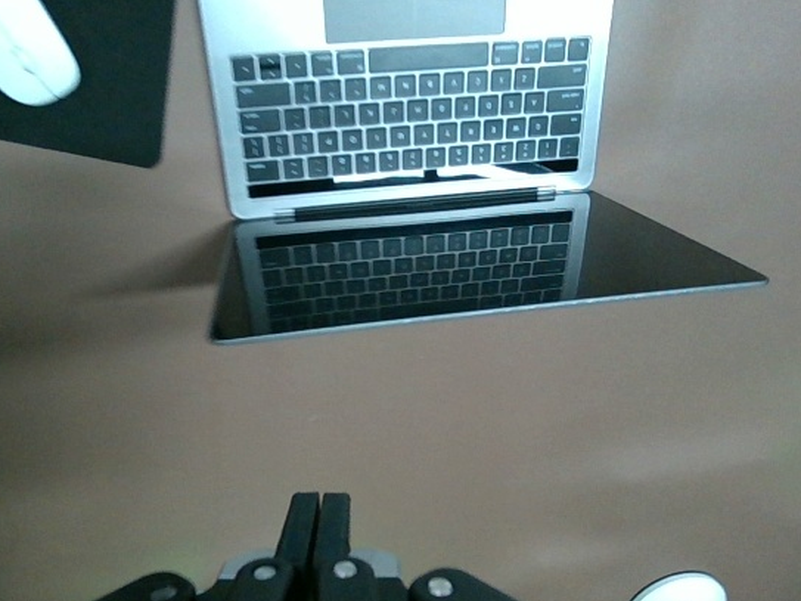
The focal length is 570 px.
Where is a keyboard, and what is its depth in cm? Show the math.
Position in the image: (394, 108)
Edge pixels: (239, 125), (584, 89)
Size in the image = √((584 − 239)² + (125 − 89)²) = 347 px
Physical size ≈ 27.0 cm
Depth = focal length × physical size ÷ size in the image = 570 × 27.0 ÷ 347 = 44.4 cm
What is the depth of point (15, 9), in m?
0.361
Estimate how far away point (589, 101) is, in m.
0.453
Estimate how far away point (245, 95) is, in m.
0.415
